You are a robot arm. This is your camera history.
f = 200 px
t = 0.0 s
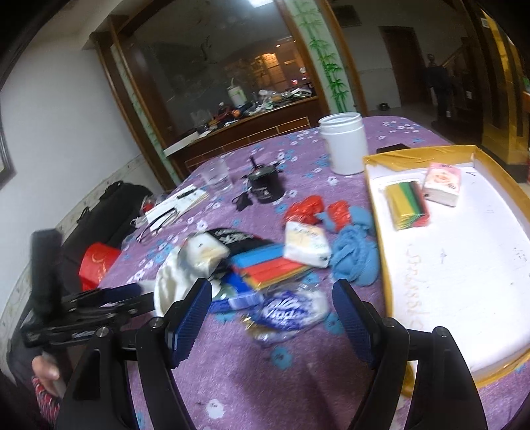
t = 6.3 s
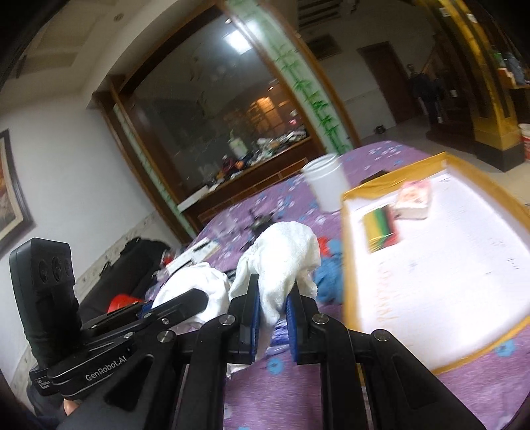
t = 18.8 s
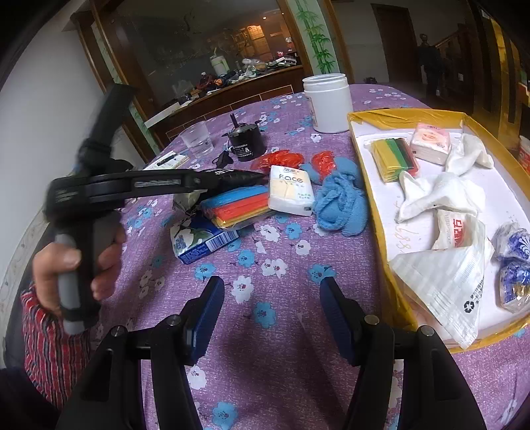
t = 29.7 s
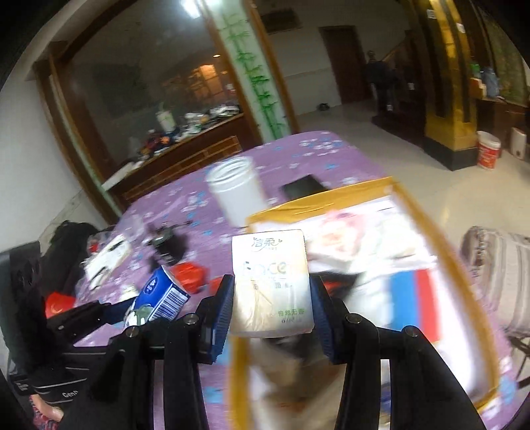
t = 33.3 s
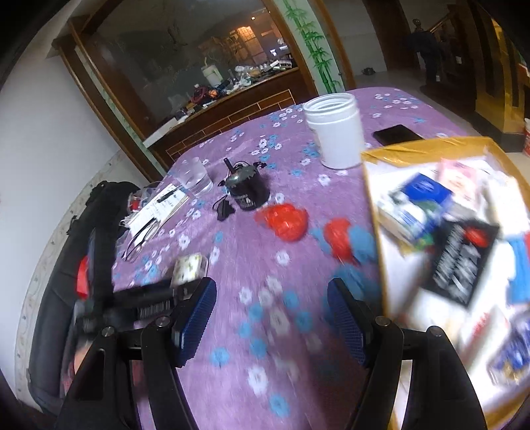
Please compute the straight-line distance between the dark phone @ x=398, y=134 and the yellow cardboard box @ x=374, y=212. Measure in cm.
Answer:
24.3 centimetres
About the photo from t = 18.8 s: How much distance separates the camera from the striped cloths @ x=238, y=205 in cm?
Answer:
20.9 centimetres
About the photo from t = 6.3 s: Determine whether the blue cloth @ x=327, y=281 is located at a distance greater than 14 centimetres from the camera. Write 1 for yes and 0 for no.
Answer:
1
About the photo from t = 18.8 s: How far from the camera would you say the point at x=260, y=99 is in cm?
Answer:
109.4 centimetres
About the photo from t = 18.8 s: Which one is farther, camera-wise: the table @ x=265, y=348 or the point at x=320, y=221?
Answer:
The point at x=320, y=221
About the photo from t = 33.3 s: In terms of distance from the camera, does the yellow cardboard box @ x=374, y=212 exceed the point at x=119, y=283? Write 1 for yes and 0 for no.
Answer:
0
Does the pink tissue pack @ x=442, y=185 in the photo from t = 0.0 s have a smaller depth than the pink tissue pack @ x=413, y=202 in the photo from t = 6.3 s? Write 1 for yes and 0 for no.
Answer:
1
